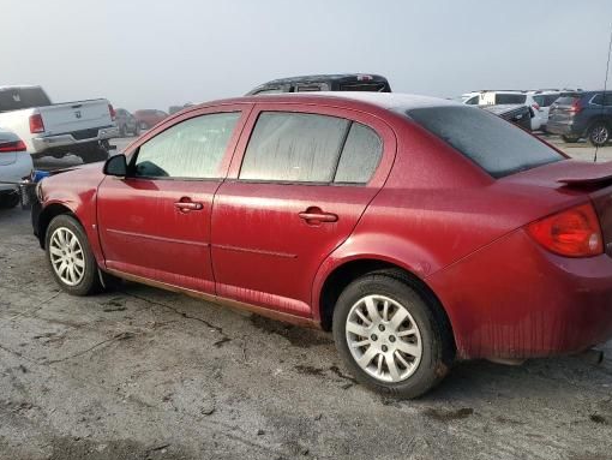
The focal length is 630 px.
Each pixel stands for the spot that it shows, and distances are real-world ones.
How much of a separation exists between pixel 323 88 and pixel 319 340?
6861 millimetres

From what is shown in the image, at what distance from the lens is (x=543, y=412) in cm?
309

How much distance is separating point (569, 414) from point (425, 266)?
1.05 metres

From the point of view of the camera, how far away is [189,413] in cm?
322

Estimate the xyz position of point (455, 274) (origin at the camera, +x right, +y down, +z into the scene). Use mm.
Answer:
(705, 209, 2927)

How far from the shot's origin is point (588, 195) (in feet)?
9.30

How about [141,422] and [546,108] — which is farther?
[546,108]

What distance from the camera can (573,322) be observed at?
277 cm

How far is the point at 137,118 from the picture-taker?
35817mm

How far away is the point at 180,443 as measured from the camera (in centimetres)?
295

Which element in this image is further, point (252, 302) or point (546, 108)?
point (546, 108)

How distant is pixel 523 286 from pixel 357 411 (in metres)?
1.06

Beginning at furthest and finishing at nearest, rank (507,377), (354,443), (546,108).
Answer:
(546,108)
(507,377)
(354,443)

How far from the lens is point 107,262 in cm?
478

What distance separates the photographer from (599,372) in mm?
3459

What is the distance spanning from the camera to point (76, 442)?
299 centimetres

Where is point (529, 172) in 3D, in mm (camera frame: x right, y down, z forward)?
(1155, -298, 3194)

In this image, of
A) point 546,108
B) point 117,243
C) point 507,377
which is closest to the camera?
point 507,377

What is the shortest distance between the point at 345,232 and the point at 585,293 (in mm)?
1199

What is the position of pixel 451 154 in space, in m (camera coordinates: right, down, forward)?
(0.73, -0.38, 3.11)

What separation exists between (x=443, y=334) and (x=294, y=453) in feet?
2.98

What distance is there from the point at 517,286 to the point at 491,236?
256 millimetres

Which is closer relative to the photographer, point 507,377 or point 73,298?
point 507,377
